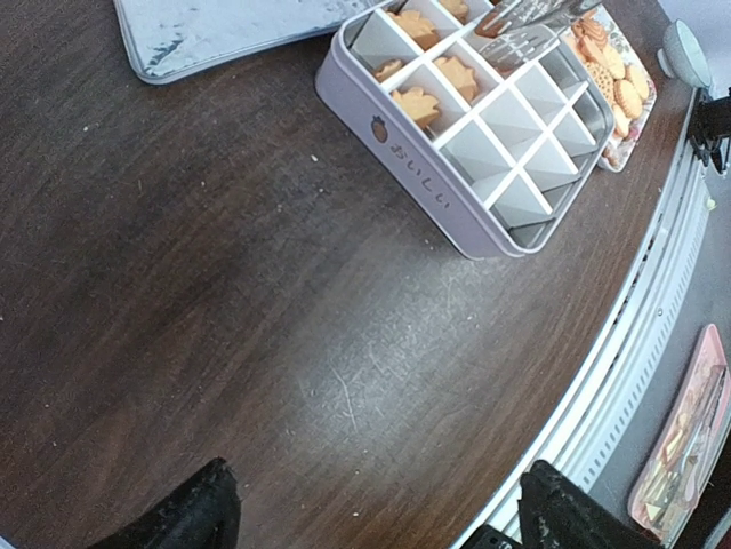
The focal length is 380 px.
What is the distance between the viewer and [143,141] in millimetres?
194

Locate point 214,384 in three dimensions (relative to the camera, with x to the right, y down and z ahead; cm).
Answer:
(-9.7, 5.9, 21.2)

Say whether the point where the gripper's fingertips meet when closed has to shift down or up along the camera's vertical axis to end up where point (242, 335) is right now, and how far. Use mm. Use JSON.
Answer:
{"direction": "up", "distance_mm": 24}

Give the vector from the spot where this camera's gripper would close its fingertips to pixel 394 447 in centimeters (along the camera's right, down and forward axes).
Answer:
(1.2, 6.0, 16.2)

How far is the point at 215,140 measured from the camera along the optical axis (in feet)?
0.691

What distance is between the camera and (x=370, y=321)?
24.8 centimetres

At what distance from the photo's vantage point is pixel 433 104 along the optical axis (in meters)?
0.220

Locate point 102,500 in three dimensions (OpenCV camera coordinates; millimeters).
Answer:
(-179, 140, 182)

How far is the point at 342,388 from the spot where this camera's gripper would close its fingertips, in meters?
0.150

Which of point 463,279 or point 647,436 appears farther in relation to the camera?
point 647,436

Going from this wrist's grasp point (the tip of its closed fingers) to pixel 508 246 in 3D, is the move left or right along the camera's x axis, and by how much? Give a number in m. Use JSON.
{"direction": "right", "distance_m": 0.079}

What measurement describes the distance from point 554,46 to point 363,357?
0.269m

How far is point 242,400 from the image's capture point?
218 mm

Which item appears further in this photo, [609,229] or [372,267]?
[609,229]

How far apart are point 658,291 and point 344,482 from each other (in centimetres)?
40.1

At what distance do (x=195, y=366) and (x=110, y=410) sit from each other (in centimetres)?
6.5

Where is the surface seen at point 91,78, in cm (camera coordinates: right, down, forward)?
(-18.4, -13.5, 17.7)

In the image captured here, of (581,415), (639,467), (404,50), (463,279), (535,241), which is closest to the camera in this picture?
(404,50)

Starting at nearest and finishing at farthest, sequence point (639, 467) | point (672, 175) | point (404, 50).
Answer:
point (404, 50) < point (639, 467) < point (672, 175)

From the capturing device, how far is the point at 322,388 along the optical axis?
0.775 feet

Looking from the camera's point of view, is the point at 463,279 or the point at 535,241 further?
the point at 463,279

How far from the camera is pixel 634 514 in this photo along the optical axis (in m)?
0.355

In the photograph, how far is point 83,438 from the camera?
180 mm

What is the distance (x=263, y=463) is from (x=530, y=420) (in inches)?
8.65

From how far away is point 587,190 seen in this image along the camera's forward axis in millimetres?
325

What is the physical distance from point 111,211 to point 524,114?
276 mm

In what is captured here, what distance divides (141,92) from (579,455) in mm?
478
